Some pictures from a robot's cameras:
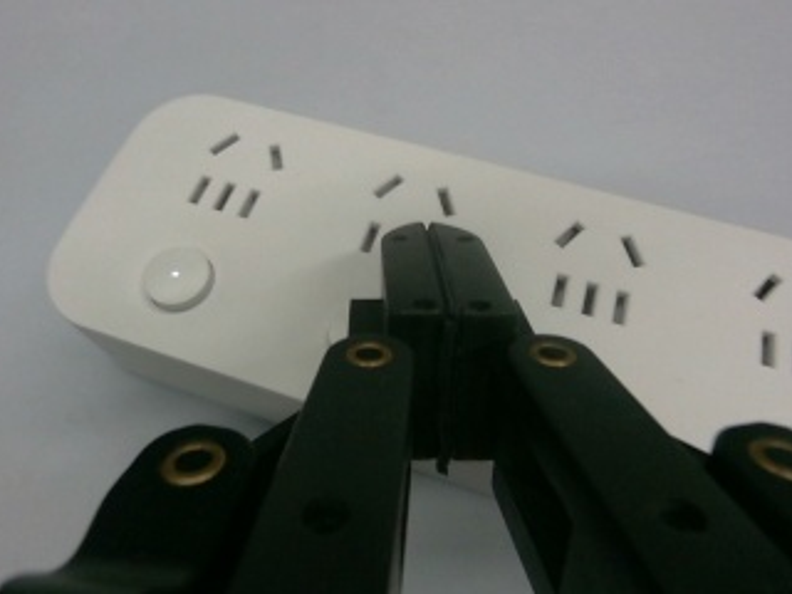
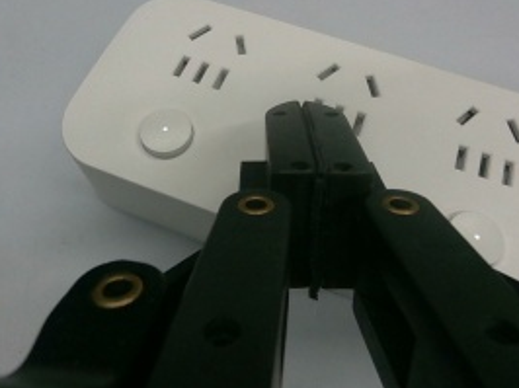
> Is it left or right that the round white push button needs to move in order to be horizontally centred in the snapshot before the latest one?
Right
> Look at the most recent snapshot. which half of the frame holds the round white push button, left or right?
Left
